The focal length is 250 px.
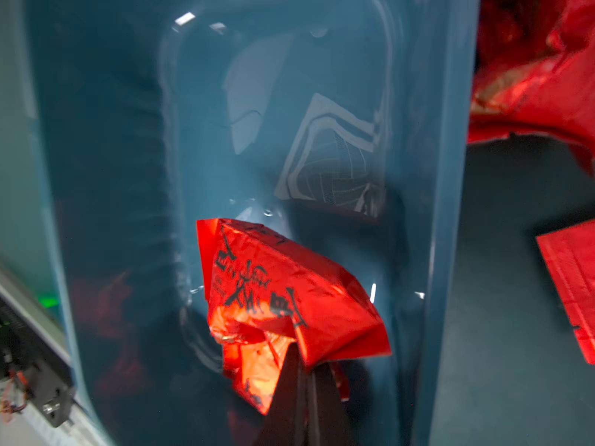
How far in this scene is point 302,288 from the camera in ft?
0.29

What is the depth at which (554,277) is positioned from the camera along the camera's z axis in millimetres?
117

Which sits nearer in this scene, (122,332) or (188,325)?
(122,332)

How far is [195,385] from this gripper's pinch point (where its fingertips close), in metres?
0.11

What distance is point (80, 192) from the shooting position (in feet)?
0.41

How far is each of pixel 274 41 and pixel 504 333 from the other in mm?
187

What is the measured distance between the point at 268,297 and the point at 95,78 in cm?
13.8

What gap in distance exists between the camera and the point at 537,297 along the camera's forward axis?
0.12 meters

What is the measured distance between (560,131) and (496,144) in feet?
0.12

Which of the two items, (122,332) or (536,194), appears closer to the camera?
(536,194)

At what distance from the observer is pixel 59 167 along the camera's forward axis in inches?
4.52

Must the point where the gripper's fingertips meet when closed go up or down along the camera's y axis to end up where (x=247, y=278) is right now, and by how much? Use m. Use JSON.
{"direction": "up", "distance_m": 0.029}

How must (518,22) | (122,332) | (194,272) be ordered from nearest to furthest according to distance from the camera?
(518,22) < (122,332) < (194,272)

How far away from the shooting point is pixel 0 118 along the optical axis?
222 mm

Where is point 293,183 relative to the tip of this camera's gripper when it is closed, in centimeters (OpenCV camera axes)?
(0.0, -7.1, 5.1)

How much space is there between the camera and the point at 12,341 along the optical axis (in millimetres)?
237

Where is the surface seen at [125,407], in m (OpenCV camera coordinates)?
(-0.098, 0.098, 0.139)

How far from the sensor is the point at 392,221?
132 mm

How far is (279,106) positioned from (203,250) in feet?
0.28

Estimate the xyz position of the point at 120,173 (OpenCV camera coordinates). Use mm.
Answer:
(-104, -27, 142)

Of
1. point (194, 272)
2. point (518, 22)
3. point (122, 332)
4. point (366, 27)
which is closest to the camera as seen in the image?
point (518, 22)

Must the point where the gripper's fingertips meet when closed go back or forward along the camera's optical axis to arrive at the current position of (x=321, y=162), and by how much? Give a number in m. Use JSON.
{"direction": "forward", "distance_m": 0.044}

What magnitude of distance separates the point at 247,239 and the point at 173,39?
0.13 meters

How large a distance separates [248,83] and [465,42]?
0.12 m

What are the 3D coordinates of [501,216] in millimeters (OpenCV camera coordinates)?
(97, -3, 122)

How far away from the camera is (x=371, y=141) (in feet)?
0.43
